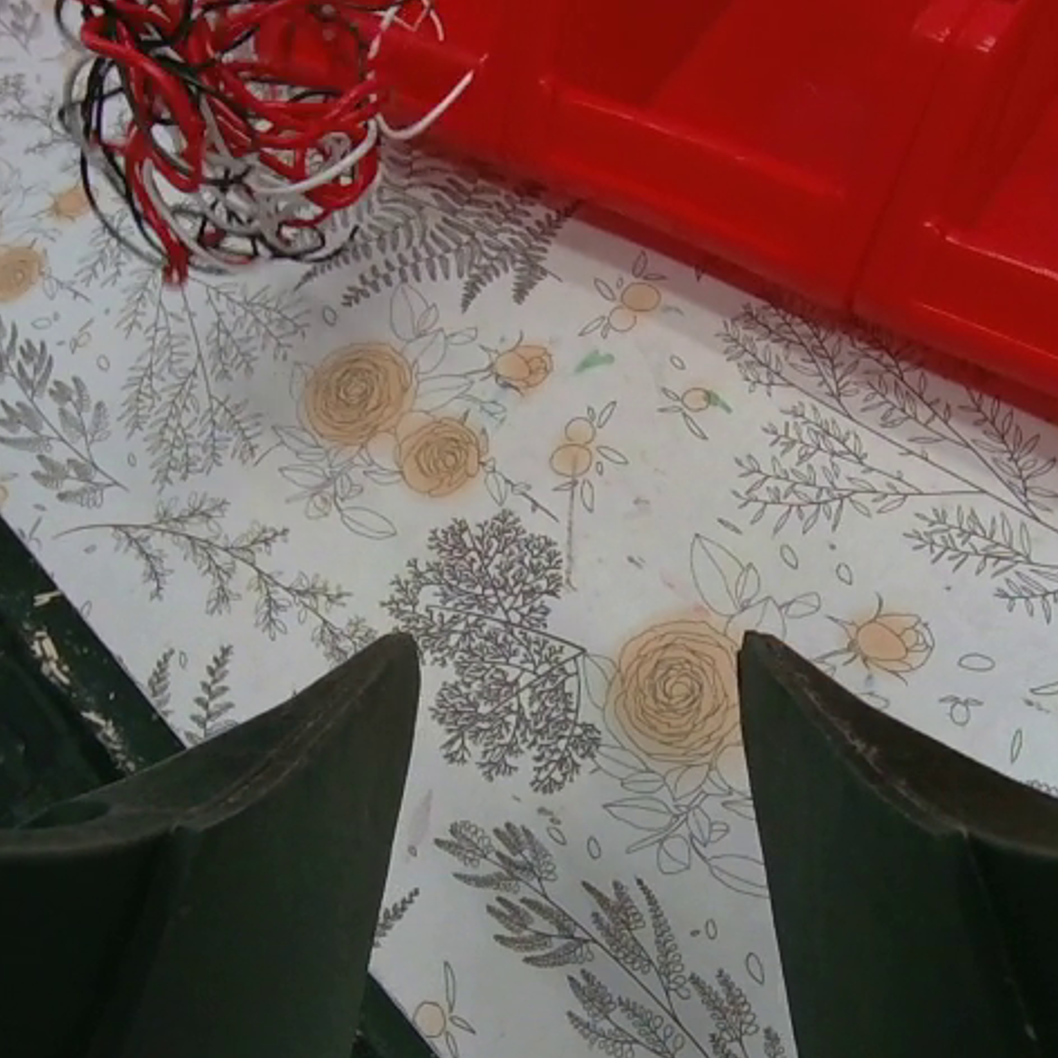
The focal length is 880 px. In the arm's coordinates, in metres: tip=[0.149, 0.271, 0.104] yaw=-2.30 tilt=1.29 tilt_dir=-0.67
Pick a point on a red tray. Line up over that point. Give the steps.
Red tray: pixel (1043, 184)
Spot straight below the gripper: (653, 753)
Error right in the picture ≈ 0.128 m
Error up in the picture ≈ 0.165 m
Picture right, in the arm's axes = (cos(yaw), sin(yaw)) = (cos(-2.30), sin(-2.30)) = (-0.666, -0.746)
Picture up, in the arm's axes = (-sin(yaw), cos(yaw)) = (0.746, -0.666)
Move = error right × picture right + error up × picture up = 0.128 × (-0.666, -0.746) + 0.165 × (0.746, -0.666) = (0.038, -0.205) m
Target = tip + move = (0.149, 0.271) + (0.038, -0.205) = (0.187, 0.066) m
Distance to move = √(0.038² + (-0.205)²) = 0.208 m
Lined up to begin with (within 0.02 m)? 0.208 ≥ 0.02, so no
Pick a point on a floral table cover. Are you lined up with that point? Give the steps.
Floral table cover: pixel (509, 438)
Spot straight below the gripper: (653, 753)
Error right in the picture ≈ -0.041 m
Error up in the picture ≈ 0.098 m
Picture right, in the arm's axes = (cos(yaw), sin(yaw)) = (cos(-2.30), sin(-2.30)) = (-0.666, -0.746)
Picture up, in the arm's axes = (-sin(yaw), cos(yaw)) = (0.746, -0.666)
Move = error right × picture right + error up × picture up = -0.041 × (-0.666, -0.746) + 0.098 × (0.746, -0.666) = (0.100, -0.035) m
Target = tip + move = (0.149, 0.271) + (0.100, -0.035) = (0.249, 0.236) m
Distance to move = √(0.100² + (-0.035)²) = 0.106 m
Lined up (within 0.02 m)? 0.106 ≥ 0.02, so no
